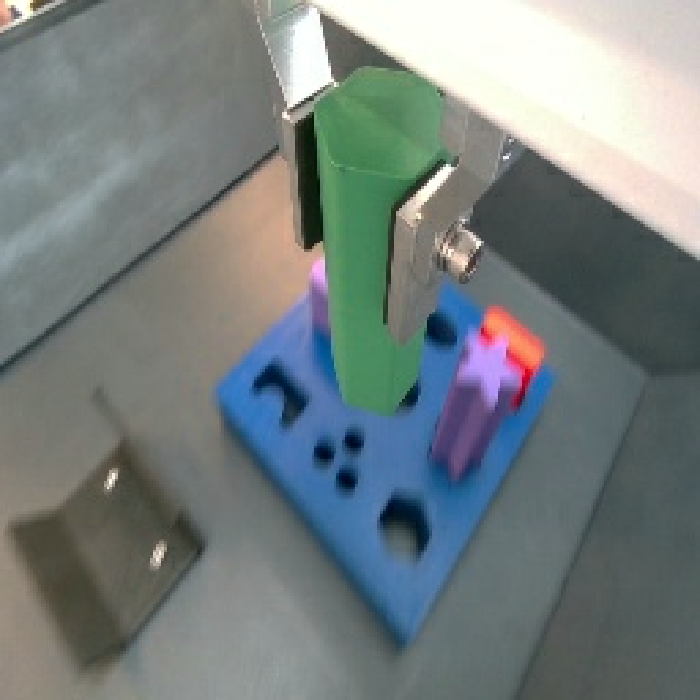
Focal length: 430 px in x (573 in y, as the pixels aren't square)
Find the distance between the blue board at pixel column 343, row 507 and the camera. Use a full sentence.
The depth of the blue board at pixel column 343, row 507 is 13.7 inches.

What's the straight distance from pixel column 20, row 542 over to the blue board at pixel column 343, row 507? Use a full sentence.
From pixel column 20, row 542 to the blue board at pixel column 343, row 507 it is 10.4 inches.

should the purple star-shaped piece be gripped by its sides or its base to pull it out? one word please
sides

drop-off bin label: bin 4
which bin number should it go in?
bin 4

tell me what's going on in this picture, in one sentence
a robot gripper is holding a green hexagonal peg above a blue board with shaped holes, with purple and red pieces already in or on the board and a metal bracket off to the side.

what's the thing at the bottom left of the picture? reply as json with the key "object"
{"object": "bent metal bracket"}

